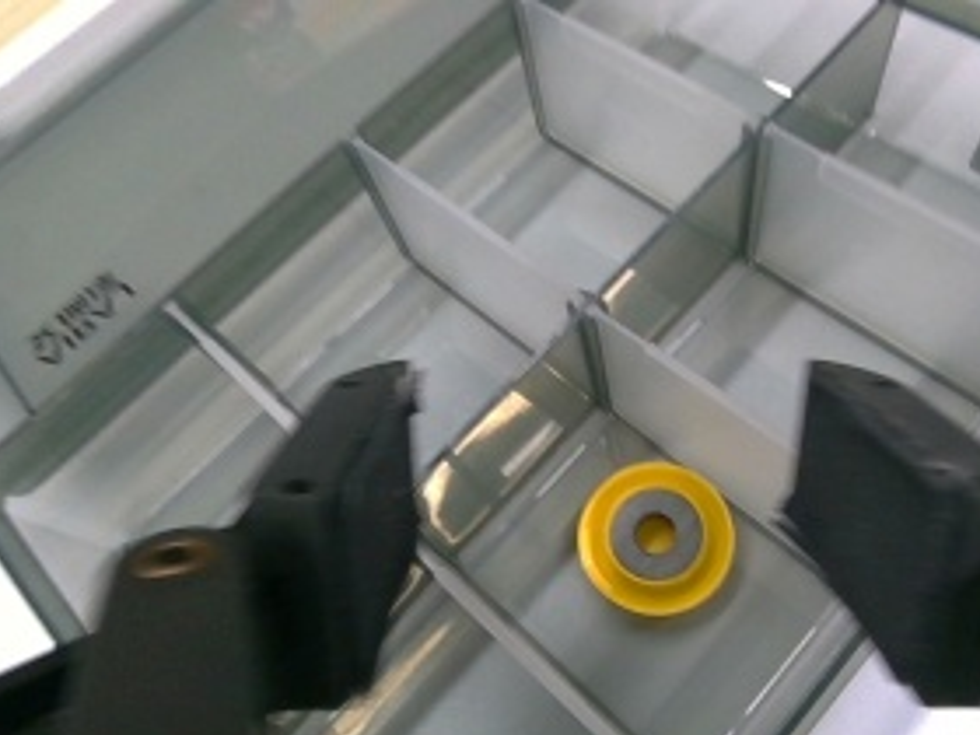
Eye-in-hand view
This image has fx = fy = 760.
Query: the small yellow wheel @ <656, 537>, width
Result: 29mm
